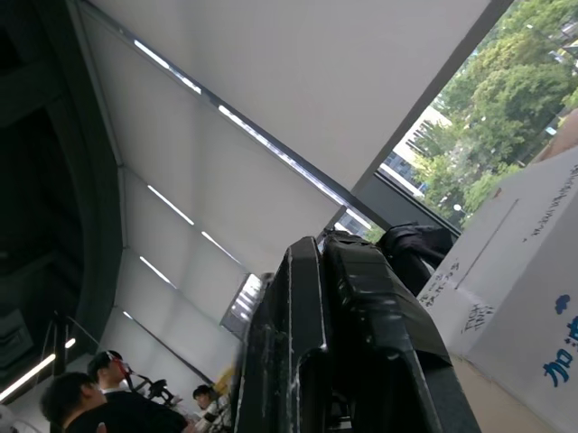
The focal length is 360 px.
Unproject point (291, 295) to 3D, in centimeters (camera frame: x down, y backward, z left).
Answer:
(1.4, -6.6, -0.1)

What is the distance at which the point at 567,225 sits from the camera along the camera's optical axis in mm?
177

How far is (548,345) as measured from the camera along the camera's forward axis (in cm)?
15.7

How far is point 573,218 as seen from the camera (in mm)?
177

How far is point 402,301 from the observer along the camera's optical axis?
2.48 inches

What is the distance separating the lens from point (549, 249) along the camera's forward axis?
17.5cm

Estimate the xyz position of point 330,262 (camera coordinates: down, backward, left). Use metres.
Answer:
(0.010, -0.076, -0.010)

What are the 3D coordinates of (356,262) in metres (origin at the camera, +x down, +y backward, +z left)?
(0.009, -0.072, -0.015)

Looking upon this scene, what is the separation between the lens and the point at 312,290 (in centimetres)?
6.7

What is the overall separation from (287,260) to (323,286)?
0.042 ft

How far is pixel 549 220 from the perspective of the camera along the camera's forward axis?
0.609ft

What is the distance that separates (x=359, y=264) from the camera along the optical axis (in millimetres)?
71

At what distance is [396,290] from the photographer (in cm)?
6.5
